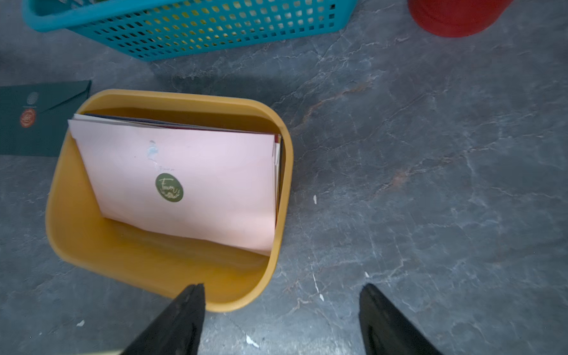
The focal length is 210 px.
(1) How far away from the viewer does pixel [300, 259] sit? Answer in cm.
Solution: Roughly 22.5 cm.
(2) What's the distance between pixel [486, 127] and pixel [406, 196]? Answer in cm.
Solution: 9.6 cm
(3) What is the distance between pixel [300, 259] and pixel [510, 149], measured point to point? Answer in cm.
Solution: The distance is about 22.0 cm.
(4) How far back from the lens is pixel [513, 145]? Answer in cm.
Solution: Maybe 20.0 cm.
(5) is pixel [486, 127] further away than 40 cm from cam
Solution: No
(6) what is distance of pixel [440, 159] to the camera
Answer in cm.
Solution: Maybe 21.0 cm.
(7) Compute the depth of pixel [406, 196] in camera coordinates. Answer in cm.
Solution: Somewhere near 21.2 cm.
